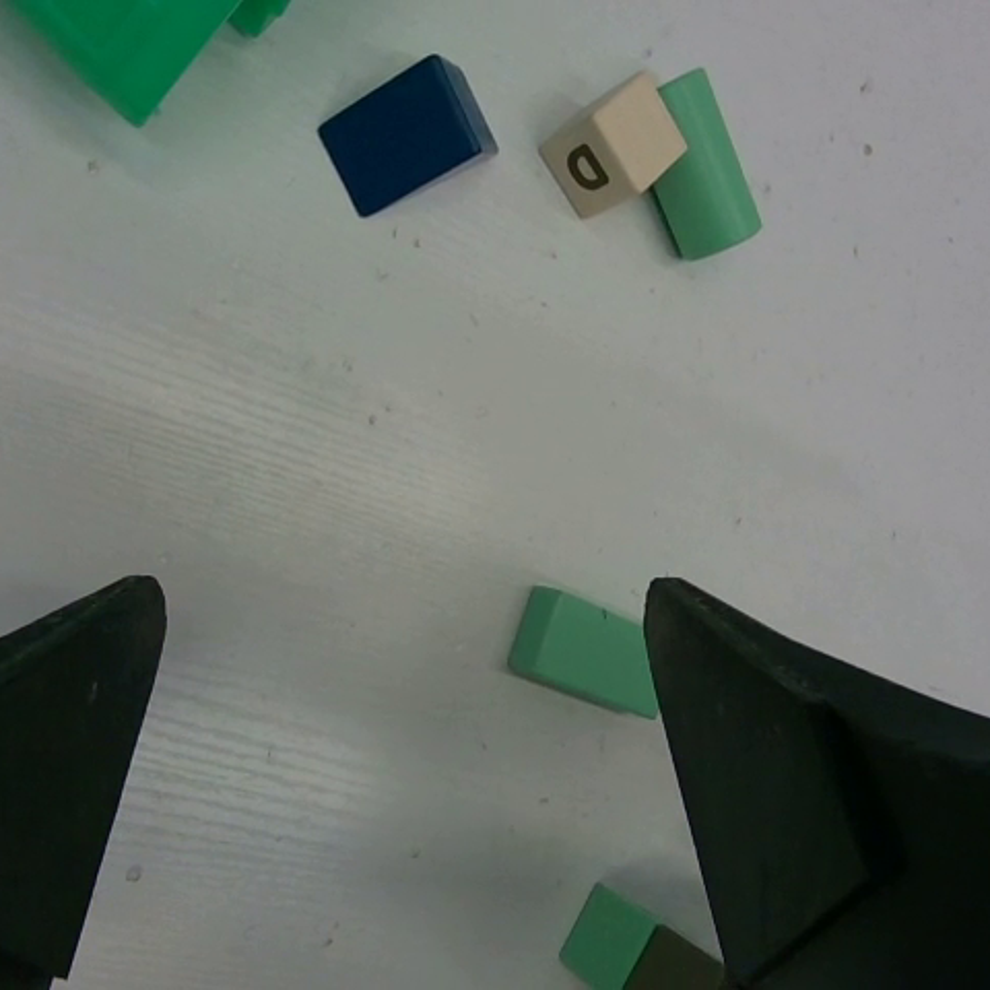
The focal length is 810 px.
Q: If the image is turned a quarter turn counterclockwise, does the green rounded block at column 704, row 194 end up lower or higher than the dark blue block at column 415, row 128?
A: higher
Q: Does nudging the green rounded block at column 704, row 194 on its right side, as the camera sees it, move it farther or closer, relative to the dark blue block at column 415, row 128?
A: closer
